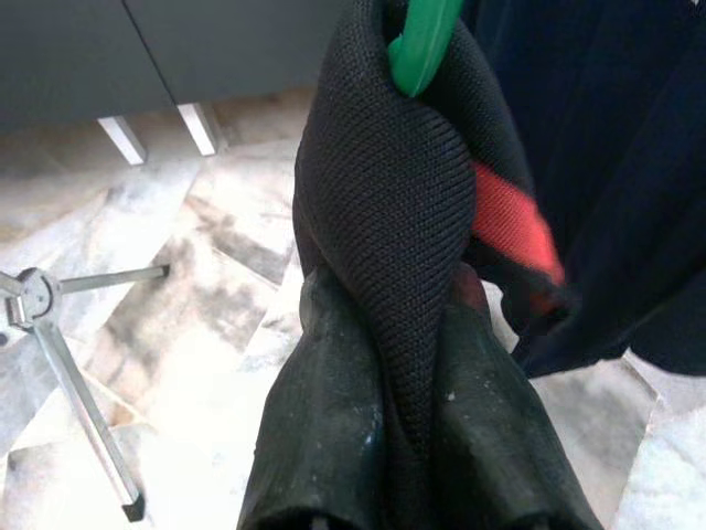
[request] How far back from the lens is point (x=241, y=171)?
a. 199 cm
b. 105 cm
[reply] b
[request] How far back from the lens is point (x=666, y=442)?
a. 121 cm
b. 19 cm
c. 65 cm
d. 35 cm
[reply] c
[request] How far back from the lens is point (x=680, y=403)?
a. 31 cm
b. 68 cm
c. 46 cm
d. 20 cm
[reply] b
[request] How far back from the lens is point (x=685, y=479)?
a. 63 cm
b. 43 cm
[reply] a
[request] How far back from the lens is point (x=172, y=445)?
a. 35 cm
b. 72 cm
[reply] b
